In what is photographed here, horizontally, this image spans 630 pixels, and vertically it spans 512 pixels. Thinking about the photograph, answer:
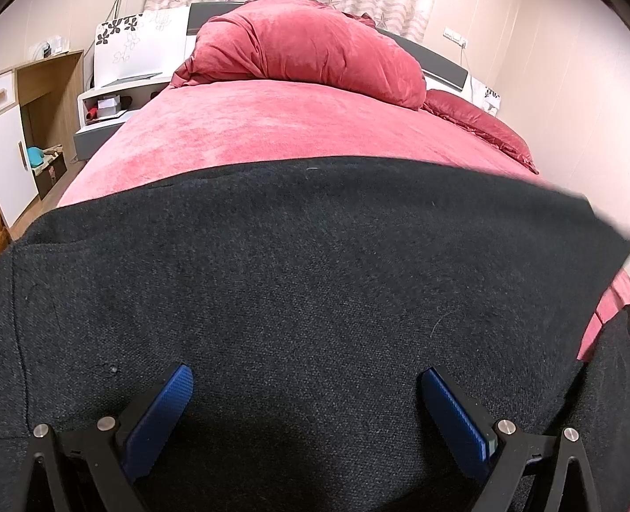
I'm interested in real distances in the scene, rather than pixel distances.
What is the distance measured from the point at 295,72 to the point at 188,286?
844 mm

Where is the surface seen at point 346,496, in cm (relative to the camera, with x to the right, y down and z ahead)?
(1.2, 8.1, 6.5)

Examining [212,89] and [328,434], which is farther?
[212,89]

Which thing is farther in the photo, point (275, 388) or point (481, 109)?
point (481, 109)

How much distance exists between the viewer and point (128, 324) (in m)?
0.095

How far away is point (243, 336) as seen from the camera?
10.5 cm

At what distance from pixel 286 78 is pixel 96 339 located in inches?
34.60

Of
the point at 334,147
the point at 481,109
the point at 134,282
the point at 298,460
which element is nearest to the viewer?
the point at 298,460

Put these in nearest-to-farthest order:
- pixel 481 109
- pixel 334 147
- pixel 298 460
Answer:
pixel 298 460 < pixel 334 147 < pixel 481 109

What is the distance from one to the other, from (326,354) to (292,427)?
0.110 feet

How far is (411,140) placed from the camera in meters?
0.428

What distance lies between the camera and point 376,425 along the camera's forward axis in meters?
0.086

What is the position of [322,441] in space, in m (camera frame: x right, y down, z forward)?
(0.003, 0.065, 0.080)

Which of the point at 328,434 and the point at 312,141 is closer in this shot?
the point at 328,434

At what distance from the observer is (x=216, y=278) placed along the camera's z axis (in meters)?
0.121

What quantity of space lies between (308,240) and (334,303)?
0.042 meters

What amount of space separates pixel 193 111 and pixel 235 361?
40.7 centimetres

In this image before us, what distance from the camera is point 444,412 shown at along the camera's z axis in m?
0.078

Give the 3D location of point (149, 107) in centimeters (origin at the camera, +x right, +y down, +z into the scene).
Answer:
(-32.1, -30.8, 40.9)

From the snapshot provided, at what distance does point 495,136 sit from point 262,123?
1.246 metres

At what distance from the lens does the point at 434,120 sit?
837mm

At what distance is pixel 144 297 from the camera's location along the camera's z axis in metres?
0.106

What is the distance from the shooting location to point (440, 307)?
0.432 feet
